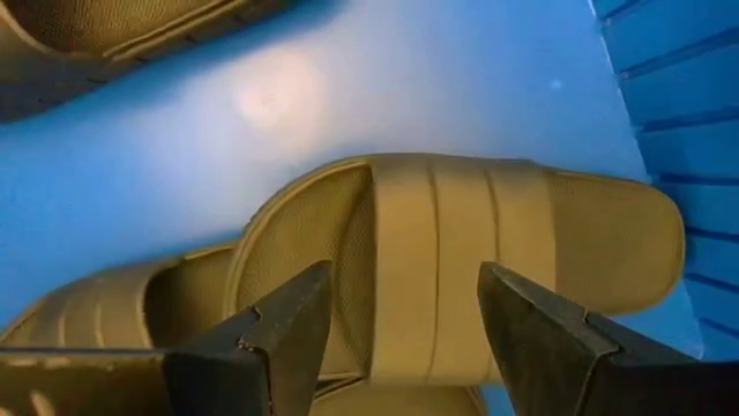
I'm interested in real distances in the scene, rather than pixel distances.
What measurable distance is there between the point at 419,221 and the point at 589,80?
159mm

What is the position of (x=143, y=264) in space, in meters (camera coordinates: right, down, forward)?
(-0.122, 0.028, 0.197)

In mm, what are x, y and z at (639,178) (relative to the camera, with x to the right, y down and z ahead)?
(164, -20, 228)

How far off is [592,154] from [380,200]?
6.17 inches

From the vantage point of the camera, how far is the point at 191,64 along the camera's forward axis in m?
0.20

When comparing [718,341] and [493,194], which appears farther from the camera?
[718,341]

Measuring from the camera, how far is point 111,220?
0.21 m

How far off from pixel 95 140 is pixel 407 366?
20.3 centimetres

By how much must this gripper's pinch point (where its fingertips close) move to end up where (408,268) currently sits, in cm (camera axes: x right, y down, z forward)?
(0.3, 0.2, 2.8)

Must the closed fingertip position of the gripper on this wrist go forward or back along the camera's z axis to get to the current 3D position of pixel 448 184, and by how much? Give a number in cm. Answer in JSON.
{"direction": "forward", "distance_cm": 3.5}

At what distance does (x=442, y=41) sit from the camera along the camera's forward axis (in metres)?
0.21

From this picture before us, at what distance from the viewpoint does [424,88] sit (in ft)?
0.70

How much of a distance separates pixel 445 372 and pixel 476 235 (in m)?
0.05

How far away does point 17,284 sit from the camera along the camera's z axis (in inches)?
8.14

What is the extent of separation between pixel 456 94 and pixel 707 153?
13.0 cm

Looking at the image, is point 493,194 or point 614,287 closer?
point 493,194

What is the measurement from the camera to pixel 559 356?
0.216 feet

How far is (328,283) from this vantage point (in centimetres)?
9.3

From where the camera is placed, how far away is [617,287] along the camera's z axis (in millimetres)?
201

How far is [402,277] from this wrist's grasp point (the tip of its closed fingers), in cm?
2.8

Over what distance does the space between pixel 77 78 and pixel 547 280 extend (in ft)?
0.76

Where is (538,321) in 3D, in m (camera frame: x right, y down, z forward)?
(0.032, 0.021, 0.072)

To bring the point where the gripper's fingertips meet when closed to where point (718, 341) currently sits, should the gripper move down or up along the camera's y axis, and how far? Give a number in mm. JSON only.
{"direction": "down", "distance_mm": 61}

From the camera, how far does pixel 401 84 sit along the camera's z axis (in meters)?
0.21

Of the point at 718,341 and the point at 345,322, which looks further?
the point at 718,341
